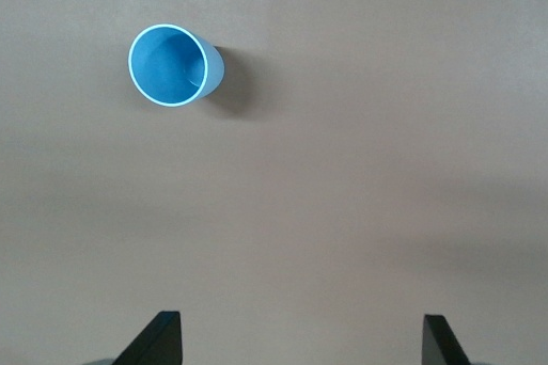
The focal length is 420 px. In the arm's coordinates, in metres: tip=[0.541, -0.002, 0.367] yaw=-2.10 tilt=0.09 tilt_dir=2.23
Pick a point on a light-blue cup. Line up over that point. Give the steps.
Light-blue cup: pixel (176, 68)
Going straight down, the gripper lands at: (331, 162)
Error right in the picture ≈ -0.181 m
Error up in the picture ≈ 0.117 m
Picture right, in the arm's axes = (cos(yaw), sin(yaw)) = (cos(-2.10), sin(-2.10)) = (-0.505, -0.863)
Picture up, in the arm's axes = (-sin(yaw), cos(yaw)) = (0.863, -0.505)
Move = error right × picture right + error up × picture up = -0.181 × (-0.505, -0.863) + 0.117 × (0.863, -0.505) = (0.192, 0.097) m
Goal = tip + move = (0.541, -0.002) + (0.192, 0.097) = (0.733, 0.095) m
Length of the move = √(0.192² + 0.097²) = 0.215 m
Lined up before moving (within 0.02 m)? 0.215 ≥ 0.02, so no
